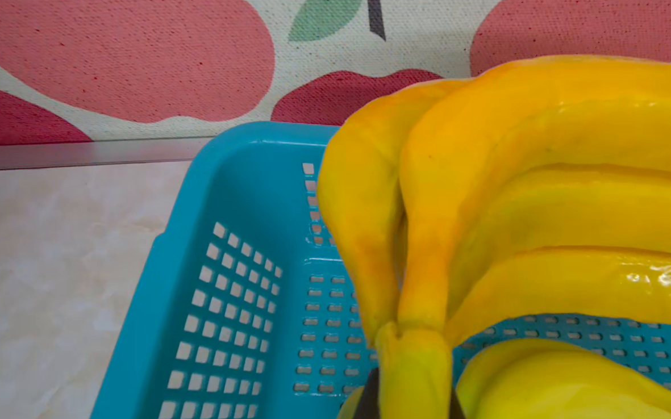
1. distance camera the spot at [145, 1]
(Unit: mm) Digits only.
267
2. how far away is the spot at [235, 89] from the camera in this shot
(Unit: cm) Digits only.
33.3
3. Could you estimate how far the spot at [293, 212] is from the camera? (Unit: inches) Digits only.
9.7
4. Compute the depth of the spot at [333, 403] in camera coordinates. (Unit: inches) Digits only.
9.8
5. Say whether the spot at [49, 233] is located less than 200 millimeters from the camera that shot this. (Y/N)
N
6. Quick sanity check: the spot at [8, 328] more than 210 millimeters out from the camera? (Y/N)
Y
